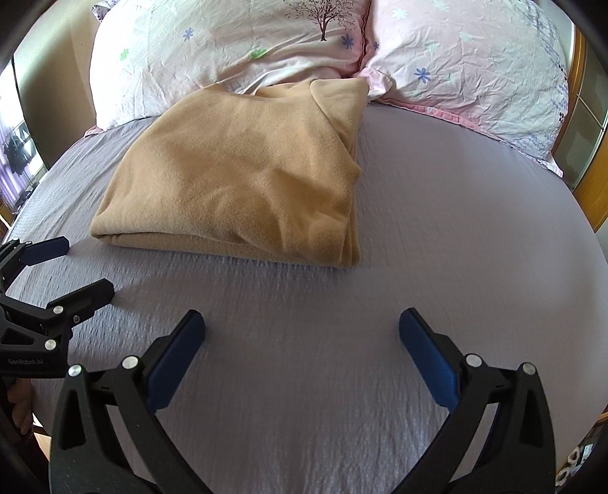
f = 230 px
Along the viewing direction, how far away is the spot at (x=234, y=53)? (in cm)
23.1
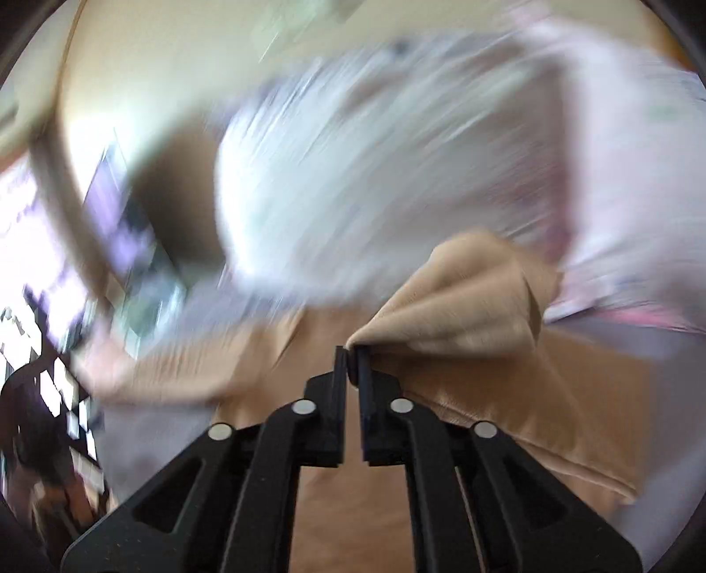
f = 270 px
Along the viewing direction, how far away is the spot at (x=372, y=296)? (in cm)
35.1
